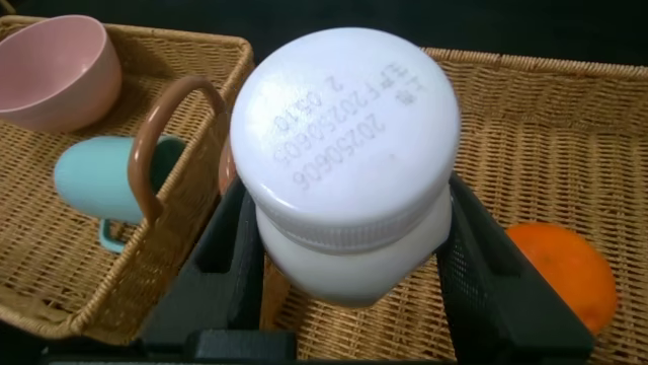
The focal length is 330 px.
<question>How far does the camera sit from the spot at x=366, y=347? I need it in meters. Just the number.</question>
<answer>0.236</answer>
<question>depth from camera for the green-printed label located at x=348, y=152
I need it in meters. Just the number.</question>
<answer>0.073</answer>
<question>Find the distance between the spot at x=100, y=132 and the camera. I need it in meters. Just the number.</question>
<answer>0.389</answer>
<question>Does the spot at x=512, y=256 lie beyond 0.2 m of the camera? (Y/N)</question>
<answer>N</answer>
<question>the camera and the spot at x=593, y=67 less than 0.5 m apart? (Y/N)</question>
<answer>Y</answer>
